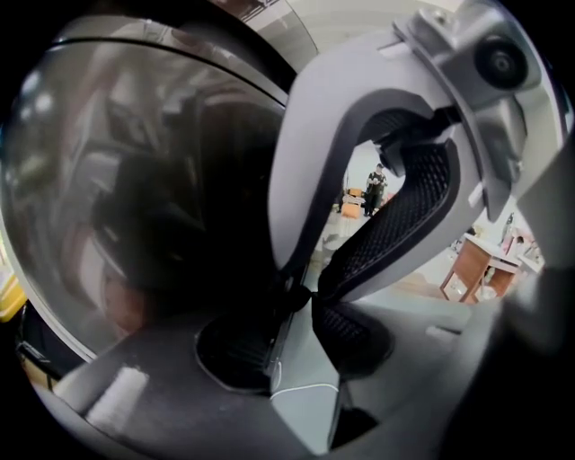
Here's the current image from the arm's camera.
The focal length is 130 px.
Operator: Can you tell how far pixel 358,294 is from the camera?
Robot: About 8.2 cm from the camera.
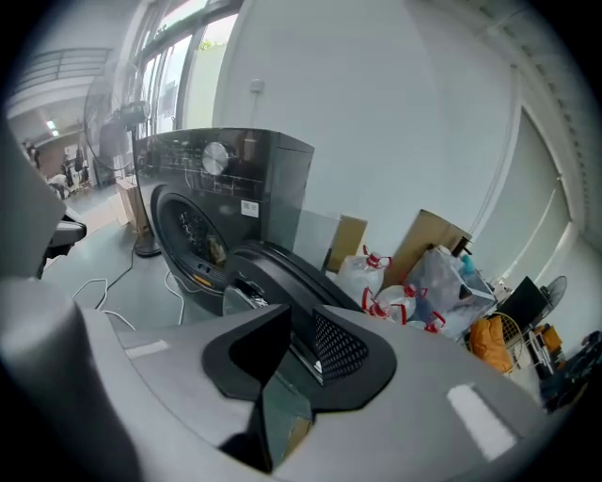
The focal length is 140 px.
Operator: Can you tell how far pixel 339,245 is from the camera?
Robot: About 106.5 cm from the camera.
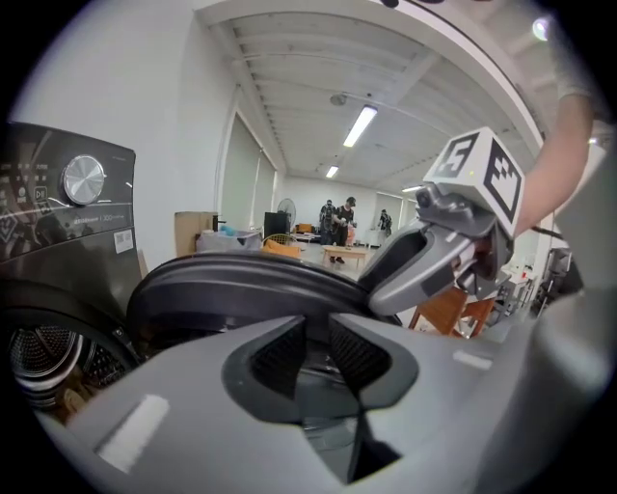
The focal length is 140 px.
Operator: Can you tell how far pixel 261,118 is from the camera?
Robot: About 194.1 cm from the camera.
